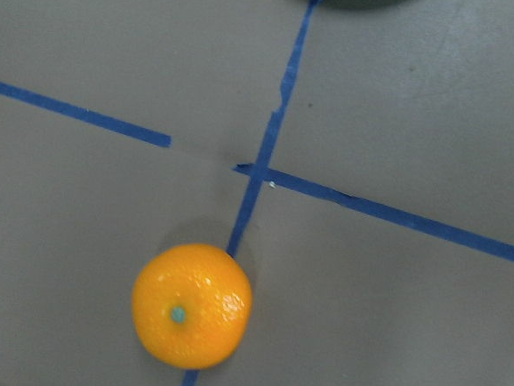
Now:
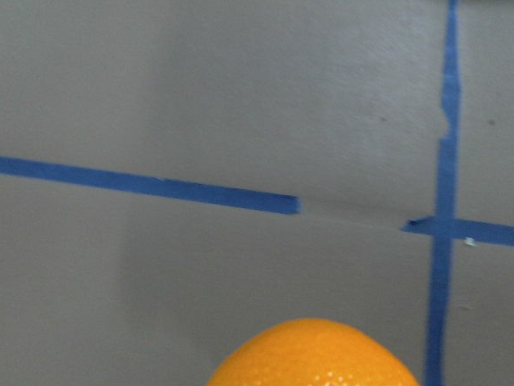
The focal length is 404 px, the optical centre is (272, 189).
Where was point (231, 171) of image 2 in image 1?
[133, 111]
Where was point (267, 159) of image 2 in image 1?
[158, 107]
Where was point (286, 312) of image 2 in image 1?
[148, 209]
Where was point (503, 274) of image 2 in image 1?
[288, 209]
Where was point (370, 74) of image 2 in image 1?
[238, 57]
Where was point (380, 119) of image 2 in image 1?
[237, 91]
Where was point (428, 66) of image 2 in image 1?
[278, 58]
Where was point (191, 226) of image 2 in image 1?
[101, 144]
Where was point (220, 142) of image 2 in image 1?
[130, 90]
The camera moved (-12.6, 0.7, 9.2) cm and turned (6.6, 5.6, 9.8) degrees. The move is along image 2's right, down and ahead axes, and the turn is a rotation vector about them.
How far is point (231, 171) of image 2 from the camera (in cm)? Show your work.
Match in image 1: (133, 111)
Lens distortion: small
Corrected for the turn = (133, 111) rotated by (-6.6, -5.6, -9.8) degrees = (82, 185)
Shift in x = 82 − 231 = -149 px
Pixels from centre = 82 − 272 = -190 px
Depth = (focal length × move right − pixels from centre × move ahead) ÷ shift = (404 × (-12.6) − (-190) × 9.2) ÷ (-149) = (-5090.4 − (-1748)) ÷ (-149) = -3342.4 ÷ (-149) = 22.4 cm
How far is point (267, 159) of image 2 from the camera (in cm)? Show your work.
Match in image 1: (158, 107)
Lens distortion: small
Corrected for the turn = (158, 107) rotated by (-6.6, -5.6, -9.8) degrees = (107, 177)
Shift in x = 107 − 267 = -160 px
Pixels from centre = 107 − 272 = -165 px
Depth = (focal length × move right − pixels from centre × move ahead) ÷ shift = (404 × (-12.6) − (-165) × 9.2) ÷ (-160) = (-5090.4 − (-1518)) ÷ (-160) = -3572.4 ÷ (-160) = 22.3 cm
